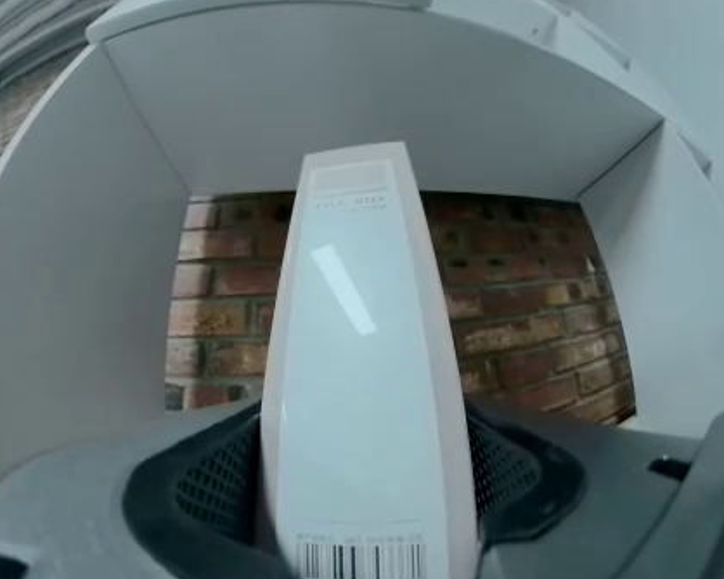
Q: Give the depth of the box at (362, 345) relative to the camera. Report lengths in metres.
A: 0.079 metres
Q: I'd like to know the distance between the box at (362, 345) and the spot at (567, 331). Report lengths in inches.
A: 20.2 inches
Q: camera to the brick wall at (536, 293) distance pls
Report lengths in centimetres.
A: 43.1 centimetres
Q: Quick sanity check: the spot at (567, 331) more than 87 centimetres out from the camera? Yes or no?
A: no
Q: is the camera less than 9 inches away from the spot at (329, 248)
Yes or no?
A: yes
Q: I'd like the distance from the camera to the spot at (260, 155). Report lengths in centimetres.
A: 27.9 centimetres
